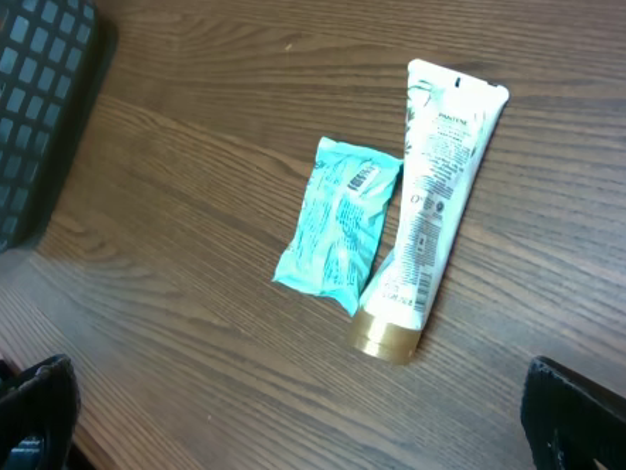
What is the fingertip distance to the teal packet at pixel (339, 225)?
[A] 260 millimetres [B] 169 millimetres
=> [A] 260 millimetres
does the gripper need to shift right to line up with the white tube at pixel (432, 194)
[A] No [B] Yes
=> [B] Yes
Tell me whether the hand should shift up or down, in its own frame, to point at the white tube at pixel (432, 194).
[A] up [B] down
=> [B] down
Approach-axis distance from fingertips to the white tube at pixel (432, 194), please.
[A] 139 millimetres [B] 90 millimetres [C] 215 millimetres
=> [C] 215 millimetres
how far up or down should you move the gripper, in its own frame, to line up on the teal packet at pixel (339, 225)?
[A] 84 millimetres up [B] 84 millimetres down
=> [B] 84 millimetres down
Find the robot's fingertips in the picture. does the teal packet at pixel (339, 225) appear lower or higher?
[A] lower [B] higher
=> [B] higher
